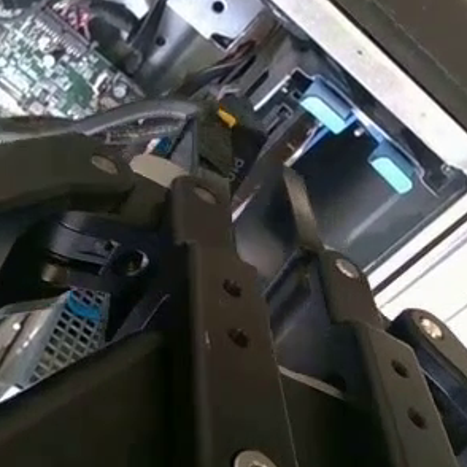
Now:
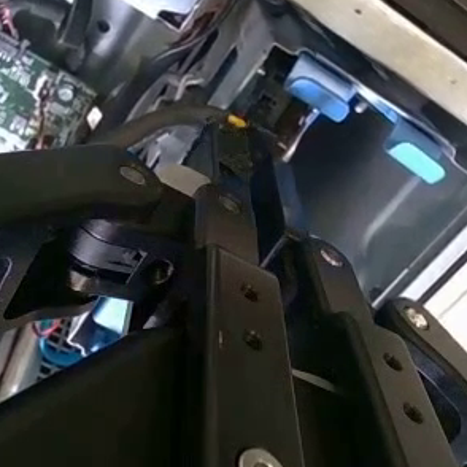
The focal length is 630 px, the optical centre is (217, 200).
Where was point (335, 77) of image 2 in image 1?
[339, 99]
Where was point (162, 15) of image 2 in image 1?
[214, 36]
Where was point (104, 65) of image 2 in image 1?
[155, 72]
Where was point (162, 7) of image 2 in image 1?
[215, 30]
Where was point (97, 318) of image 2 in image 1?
hidden
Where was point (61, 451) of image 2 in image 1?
on the gripper
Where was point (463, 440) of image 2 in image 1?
on the gripper
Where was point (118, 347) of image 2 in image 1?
on the gripper
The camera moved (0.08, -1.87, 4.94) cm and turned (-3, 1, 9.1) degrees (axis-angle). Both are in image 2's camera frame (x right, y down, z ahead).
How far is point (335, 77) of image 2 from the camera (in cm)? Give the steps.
In image 1: (339, 99)
Lens distortion: small
With the camera's turn undone = (339, 99) rotated by (3, -1, -9.1) degrees = (309, 48)
Disparity in y = 48 - 77 = -29 px
Pixels from centre = 48 - 200 = -152 px
Depth = (focal length * move down - pixels from centre * move ahead) / disparity = (630 * (-1.87) - (-152) * 4.94) / (-29) = (-1178.1 - (-750.88)) / (-29) = -427.22 / (-29) = 14.7 cm
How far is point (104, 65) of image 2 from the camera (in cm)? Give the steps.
In image 1: (155, 72)
Lens distortion: small
With the camera's turn undone = (155, 72) rotated by (3, -1, -9.1) degrees = (121, 50)
Disparity in x = 121 - 104 = 17 px
Pixels from centre = 121 - 217 = -96 px
Depth = (focal length * move right - pixels from centre * move ahead) / disparity = (630 * 0.08 - (-96) * 4.94) / 17 = (50.4 - (-474.24)) / 17 = 524.64 / 17 = 30.9 cm
